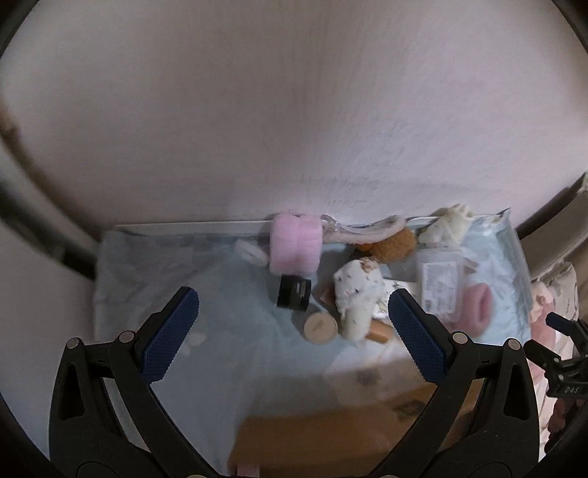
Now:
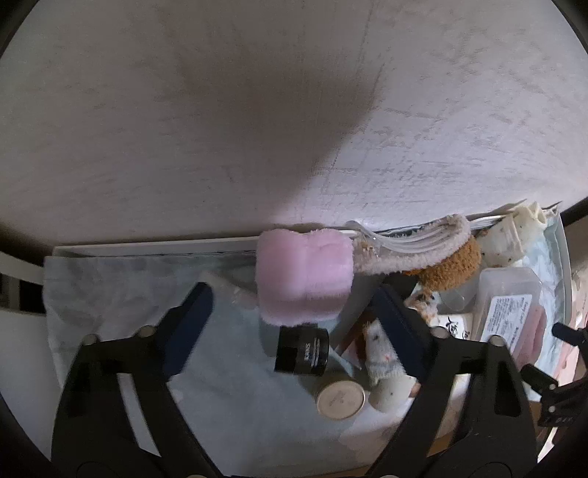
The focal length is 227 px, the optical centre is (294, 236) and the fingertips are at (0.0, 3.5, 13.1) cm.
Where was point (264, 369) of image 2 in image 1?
[269, 308]
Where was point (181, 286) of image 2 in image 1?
[216, 256]
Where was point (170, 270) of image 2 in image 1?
[209, 246]
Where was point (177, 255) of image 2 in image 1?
[214, 234]
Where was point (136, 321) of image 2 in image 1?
[176, 283]
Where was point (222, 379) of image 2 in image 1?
[238, 320]
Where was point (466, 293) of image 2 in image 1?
[408, 267]
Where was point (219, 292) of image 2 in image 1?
[242, 257]
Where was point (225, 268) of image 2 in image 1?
[247, 240]
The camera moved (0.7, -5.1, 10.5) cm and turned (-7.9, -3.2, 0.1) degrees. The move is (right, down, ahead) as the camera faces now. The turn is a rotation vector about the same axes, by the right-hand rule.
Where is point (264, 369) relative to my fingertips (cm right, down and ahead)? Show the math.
Match in image 1: (269, 308)
Lens distortion: too large to triangulate
Depth: about 14.6 cm
Right of the camera: about -2.2 cm
Down from the camera: about 9.9 cm
Offset = (right, down, depth) - fingertips = (-2.2, 9.9, 14.6) - (0.0, 3.5, 13.1) = (-2.2, 6.4, 1.5) cm
If I closed now, would that point be between the fingertips? no
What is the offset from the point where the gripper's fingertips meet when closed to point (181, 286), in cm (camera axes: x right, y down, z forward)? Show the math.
Match in image 1: (216, 256)
Lens distortion: too large to triangulate
Depth: about 14.9 cm
Right of the camera: about -8.3 cm
Down from the camera: about 3.7 cm
Offset = (right, down, depth) - fingertips = (-8.3, 3.7, 14.9) - (0.0, 3.5, 13.1) = (-8.3, 0.2, 1.8) cm
If I closed now, would that point be between the fingertips? no
